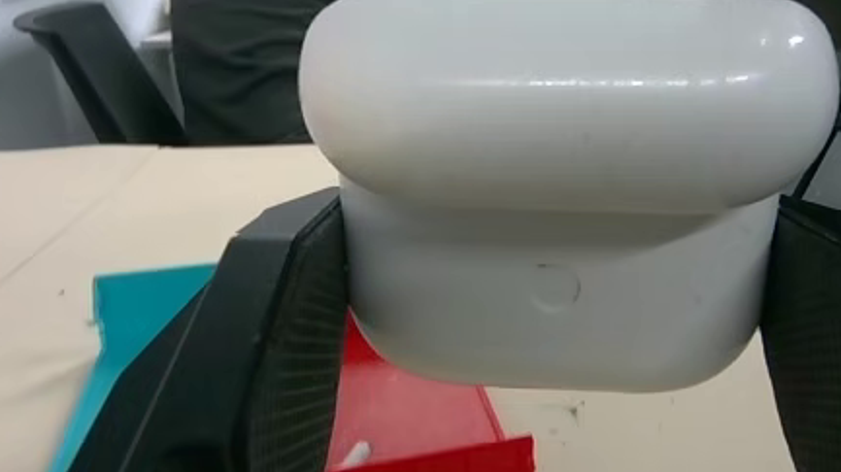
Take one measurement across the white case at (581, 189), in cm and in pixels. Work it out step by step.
Physical span ~ 5.0 cm
Endpoints: (340, 188), (781, 191)
Apparent span = sqrt((781 - 340)**2 + (191 - 188)**2) = 441 px
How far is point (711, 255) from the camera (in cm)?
8.6
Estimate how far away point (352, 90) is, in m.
0.079
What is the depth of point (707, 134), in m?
0.075
